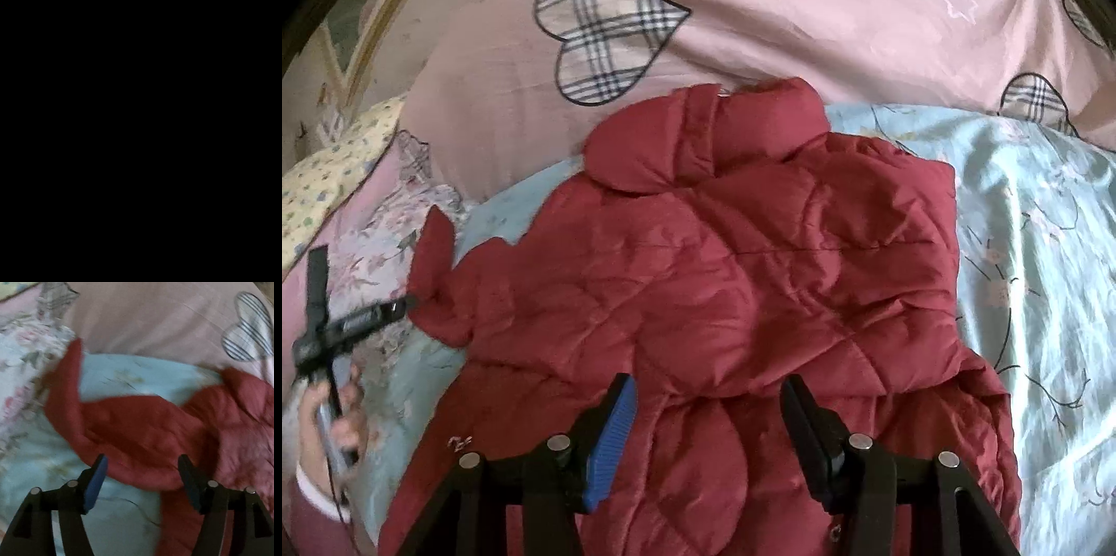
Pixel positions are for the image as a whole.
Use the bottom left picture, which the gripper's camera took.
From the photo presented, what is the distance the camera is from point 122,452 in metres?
0.182

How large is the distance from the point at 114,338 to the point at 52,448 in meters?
0.285

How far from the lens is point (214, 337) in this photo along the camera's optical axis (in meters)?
0.239

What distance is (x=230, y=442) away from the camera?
0.175m

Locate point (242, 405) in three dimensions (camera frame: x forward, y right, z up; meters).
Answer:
(0.248, 0.240, 0.031)

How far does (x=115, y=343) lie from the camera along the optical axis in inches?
12.26

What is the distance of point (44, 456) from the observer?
7.94 inches

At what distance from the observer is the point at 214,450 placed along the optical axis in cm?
17.6

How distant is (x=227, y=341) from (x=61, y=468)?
17.03 inches

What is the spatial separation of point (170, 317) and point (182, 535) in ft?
1.296

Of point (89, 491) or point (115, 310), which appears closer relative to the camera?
point (89, 491)

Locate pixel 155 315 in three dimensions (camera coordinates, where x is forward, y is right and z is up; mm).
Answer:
(237, 39, 227)

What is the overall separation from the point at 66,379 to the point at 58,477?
15.6cm

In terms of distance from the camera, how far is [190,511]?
153mm

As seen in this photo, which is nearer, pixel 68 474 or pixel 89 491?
pixel 89 491

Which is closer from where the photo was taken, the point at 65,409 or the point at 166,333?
the point at 65,409

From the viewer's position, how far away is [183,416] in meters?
0.208
